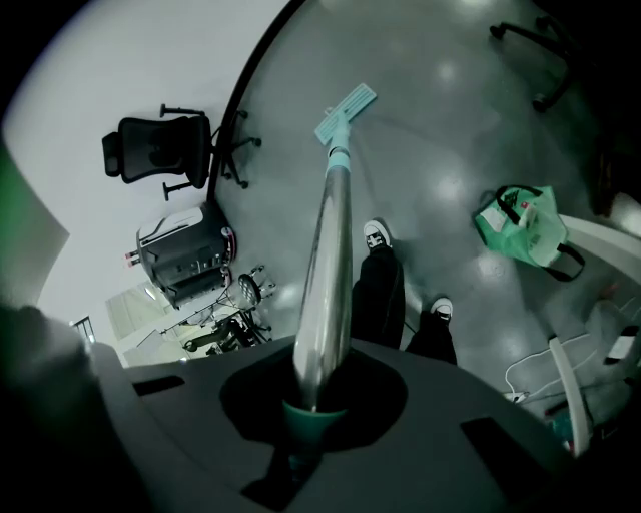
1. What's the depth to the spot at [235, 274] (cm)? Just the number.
193.0
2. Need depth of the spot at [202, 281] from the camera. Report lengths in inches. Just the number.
73.0
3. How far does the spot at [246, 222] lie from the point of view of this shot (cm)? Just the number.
132.8
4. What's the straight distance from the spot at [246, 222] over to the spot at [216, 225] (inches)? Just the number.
19.3
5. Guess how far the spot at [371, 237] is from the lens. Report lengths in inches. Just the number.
25.5
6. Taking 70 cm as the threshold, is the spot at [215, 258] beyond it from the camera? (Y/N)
Y.
